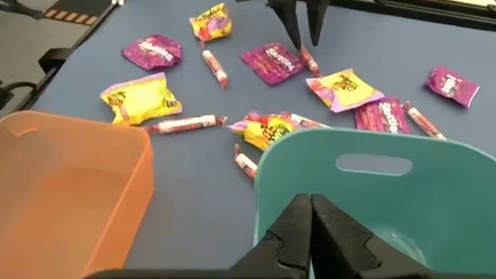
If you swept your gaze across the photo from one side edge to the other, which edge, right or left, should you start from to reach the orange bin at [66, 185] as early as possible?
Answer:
Left
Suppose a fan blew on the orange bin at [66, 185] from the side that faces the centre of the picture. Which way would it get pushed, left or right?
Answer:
Left
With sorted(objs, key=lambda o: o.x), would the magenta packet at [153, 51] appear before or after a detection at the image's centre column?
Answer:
Before
